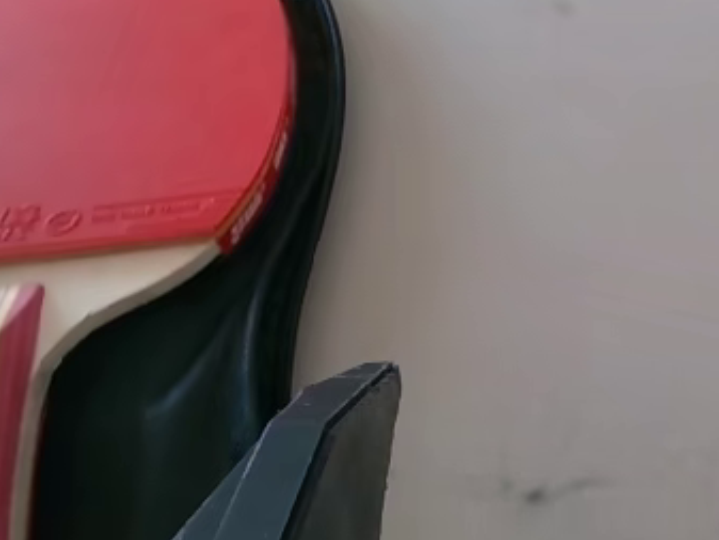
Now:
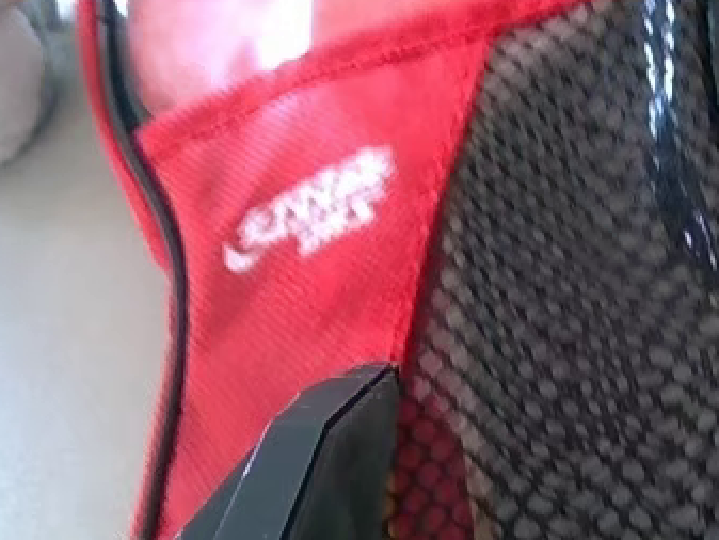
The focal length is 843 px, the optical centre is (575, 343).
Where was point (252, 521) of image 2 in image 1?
on the gripper
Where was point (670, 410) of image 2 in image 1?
out of view
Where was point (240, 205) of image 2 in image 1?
out of view
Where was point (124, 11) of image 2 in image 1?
out of view
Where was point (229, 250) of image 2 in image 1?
out of view
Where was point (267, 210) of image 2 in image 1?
out of view
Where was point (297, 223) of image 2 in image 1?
out of view
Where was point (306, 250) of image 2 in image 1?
out of view
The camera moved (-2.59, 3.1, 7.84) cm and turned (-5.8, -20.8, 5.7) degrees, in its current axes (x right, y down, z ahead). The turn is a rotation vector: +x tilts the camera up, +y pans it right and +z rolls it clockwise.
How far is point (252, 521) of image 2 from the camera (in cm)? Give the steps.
Match in image 1: it moves with the camera, so can't triangulate
Depth ≈ 8.4 cm
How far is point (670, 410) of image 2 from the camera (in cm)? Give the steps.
Match in image 1: out of view, so can't triangulate
Depth ≈ 12.0 cm
